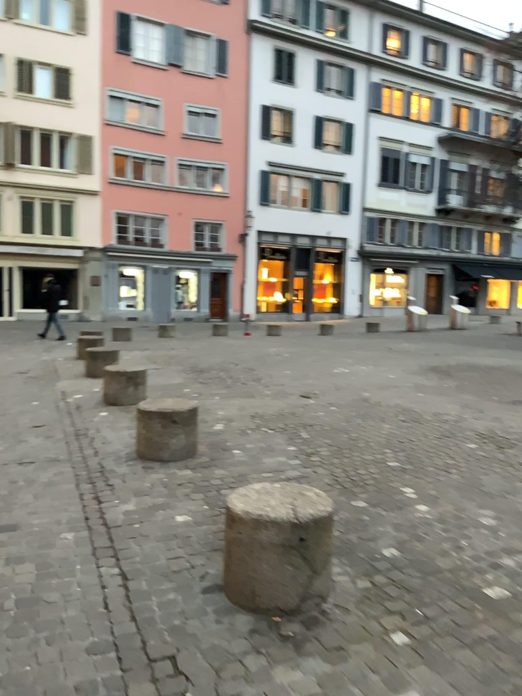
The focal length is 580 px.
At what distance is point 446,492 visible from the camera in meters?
3.81

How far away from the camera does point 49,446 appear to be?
175 inches

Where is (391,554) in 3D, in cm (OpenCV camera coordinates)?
(66, 107, 291)

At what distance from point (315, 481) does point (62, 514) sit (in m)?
1.66

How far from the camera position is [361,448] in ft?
15.3

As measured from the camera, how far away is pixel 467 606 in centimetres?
247

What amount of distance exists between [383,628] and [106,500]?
1.89m

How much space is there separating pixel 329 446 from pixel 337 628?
2.44 m

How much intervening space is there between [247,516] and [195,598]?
423 millimetres

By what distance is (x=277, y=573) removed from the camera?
236 centimetres

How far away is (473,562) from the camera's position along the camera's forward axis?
2848 mm

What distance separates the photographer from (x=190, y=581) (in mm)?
2607

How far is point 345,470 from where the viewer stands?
4180mm

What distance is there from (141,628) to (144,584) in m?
0.31

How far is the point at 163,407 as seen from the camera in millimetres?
4461

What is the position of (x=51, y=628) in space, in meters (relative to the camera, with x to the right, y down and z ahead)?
(-0.80, 1.11, 2.23)

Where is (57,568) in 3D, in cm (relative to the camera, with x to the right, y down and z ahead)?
(-94, 105, 269)
